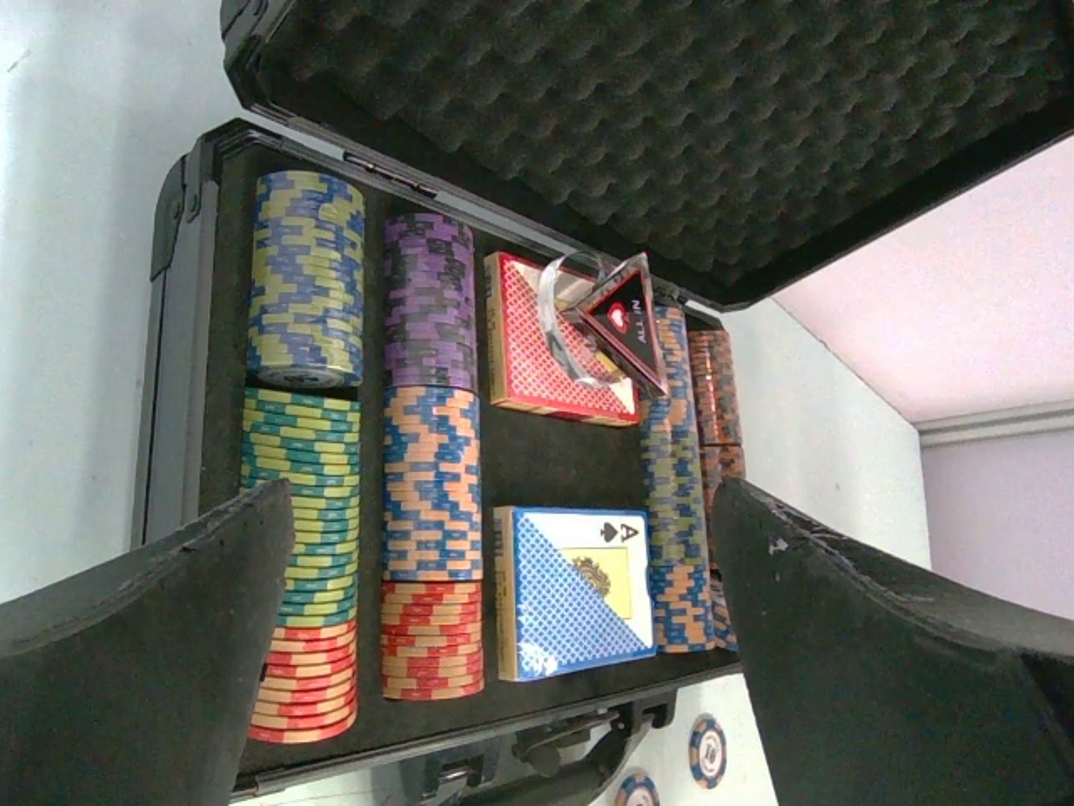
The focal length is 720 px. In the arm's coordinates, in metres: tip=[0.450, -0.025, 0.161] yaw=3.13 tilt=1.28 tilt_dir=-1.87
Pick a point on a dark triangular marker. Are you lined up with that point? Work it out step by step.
Dark triangular marker: pixel (613, 314)
Where the gripper would land if lowered vertically: (204, 549)
Error right in the image ≈ 0.144 m
Error up in the image ≈ 0.110 m
Image right, in the arm's axes = (cos(yaw), sin(yaw)) = (cos(3.13), sin(3.13)) = (-1.000, 0.012)
Image up, in the arm's axes = (-sin(yaw), cos(yaw)) = (-0.012, -1.000)
Move = error right * image right + error up * image up = 0.144 * (-1.000, 0.012) + 0.110 * (-0.012, -1.000) = (-0.145, -0.108) m
New position = tip + move = (0.450, -0.025) + (-0.145, -0.108) = (0.305, -0.133) m
Length of the move = sqrt((-0.145)^2 + (-0.108)^2) = 0.181 m
Lined up (within 0.02 m)? 0.181 >= 0.02, so no
